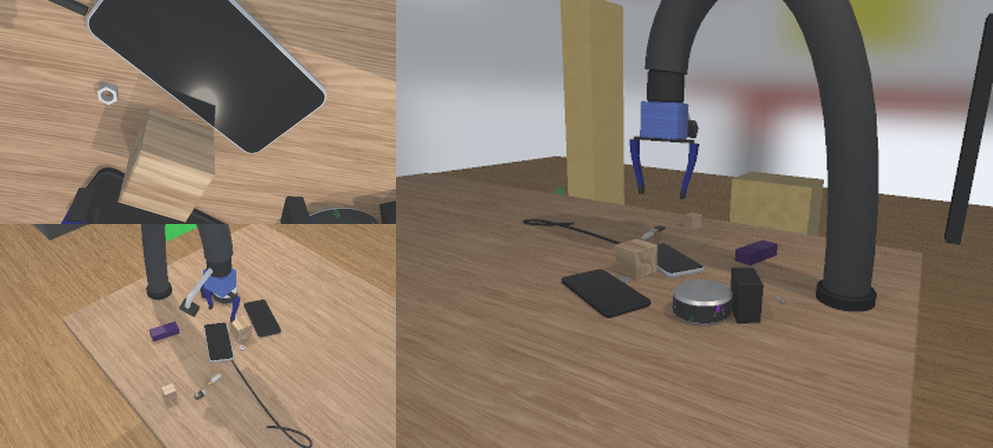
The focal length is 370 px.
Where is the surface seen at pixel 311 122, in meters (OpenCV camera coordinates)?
(0.084, 0.008, 0.275)

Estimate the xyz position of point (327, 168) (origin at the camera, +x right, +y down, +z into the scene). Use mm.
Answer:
(105, 46, 300)

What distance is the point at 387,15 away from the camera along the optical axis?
9.05 inches

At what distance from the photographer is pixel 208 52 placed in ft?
0.775

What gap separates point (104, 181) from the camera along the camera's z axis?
30.1 centimetres

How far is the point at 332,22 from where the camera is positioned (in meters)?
0.233

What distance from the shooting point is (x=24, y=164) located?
30.4 cm

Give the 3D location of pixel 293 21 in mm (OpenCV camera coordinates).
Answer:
(59, -56, 233)

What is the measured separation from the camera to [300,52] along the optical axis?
244mm

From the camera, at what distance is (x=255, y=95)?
0.832 feet

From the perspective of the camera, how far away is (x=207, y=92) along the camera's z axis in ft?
0.830

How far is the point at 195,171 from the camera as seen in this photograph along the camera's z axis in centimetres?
23.6
